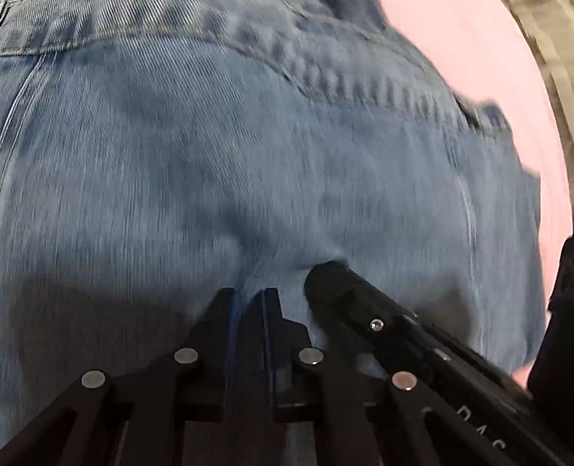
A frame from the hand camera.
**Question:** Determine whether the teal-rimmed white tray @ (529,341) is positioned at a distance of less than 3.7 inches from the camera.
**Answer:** I can't spot any teal-rimmed white tray.

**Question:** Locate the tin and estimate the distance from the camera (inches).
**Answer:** I can't find the tin in this picture.

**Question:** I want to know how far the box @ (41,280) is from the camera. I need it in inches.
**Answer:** I don't see the box anywhere in the frame.

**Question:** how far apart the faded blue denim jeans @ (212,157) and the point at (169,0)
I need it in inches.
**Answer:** Straight line: 4.1 inches.

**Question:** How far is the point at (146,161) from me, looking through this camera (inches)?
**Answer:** 5.4 inches from the camera.

